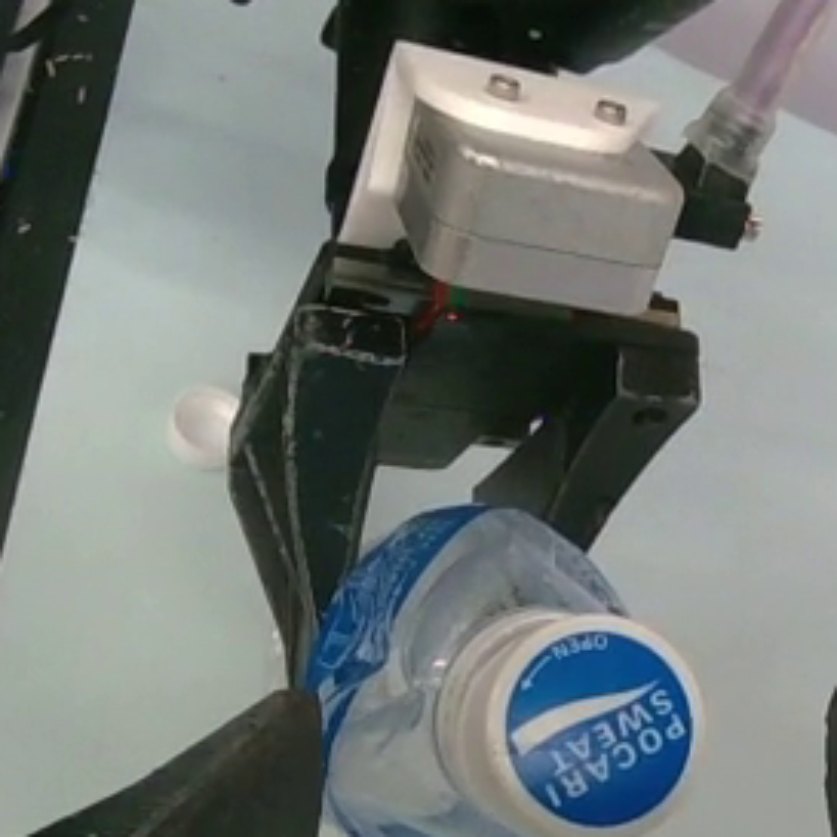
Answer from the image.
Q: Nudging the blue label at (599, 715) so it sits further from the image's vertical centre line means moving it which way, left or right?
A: right
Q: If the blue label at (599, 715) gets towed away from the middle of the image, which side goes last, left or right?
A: left
